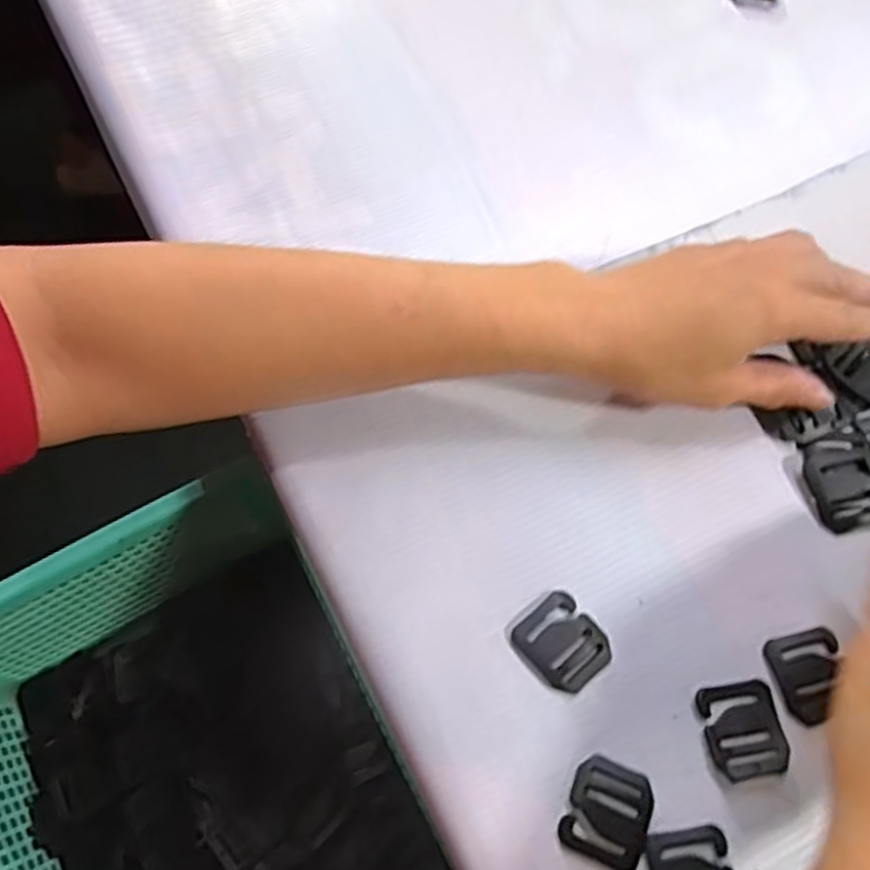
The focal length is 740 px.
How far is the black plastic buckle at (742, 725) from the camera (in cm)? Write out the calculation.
Edge pixels: (730, 684), (756, 778)
Real size ~ 3.8 cm
Apparent size = sqrt((756 - 730)**2 + (778 - 684)**2) = 98 px
Distance from the camera = focal length * real size / apparent size = 740 * 3.8 / 98 = 28.7 cm
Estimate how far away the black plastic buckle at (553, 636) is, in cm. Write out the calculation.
Edge pixels: (528, 608), (592, 678)
Real size ~ 3.9 cm
Apparent size = sqrt((592 - 528)**2 + (678 - 608)**2) = 95 px
Distance from the camera = focal length * real size / apparent size = 740 * 3.9 / 95 = 30.4 cm
